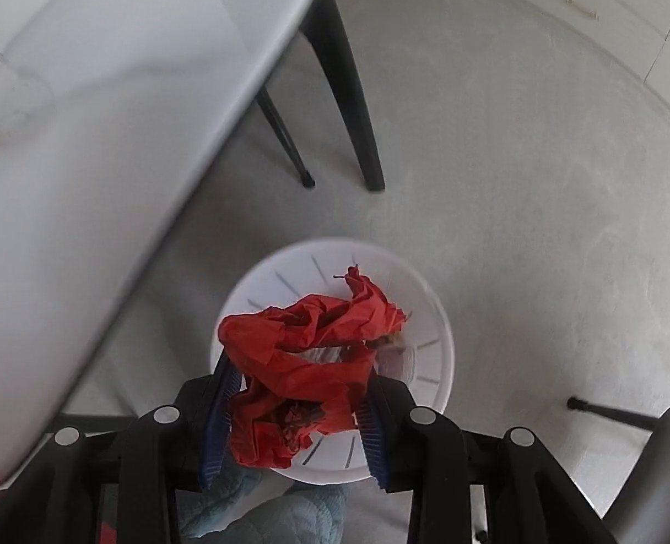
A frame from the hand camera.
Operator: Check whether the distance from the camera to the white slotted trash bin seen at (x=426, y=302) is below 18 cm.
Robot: No
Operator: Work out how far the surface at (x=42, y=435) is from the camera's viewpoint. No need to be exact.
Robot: 12 cm
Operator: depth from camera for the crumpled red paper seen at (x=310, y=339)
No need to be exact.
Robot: 10 cm
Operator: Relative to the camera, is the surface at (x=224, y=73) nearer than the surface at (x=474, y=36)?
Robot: Yes
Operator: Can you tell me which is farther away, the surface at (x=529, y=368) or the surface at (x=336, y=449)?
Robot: The surface at (x=529, y=368)
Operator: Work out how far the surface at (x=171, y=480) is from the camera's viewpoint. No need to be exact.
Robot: 6 cm
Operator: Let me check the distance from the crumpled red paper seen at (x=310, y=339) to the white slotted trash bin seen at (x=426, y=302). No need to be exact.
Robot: 25 cm
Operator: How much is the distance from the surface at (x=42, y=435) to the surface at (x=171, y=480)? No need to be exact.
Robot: 15 cm
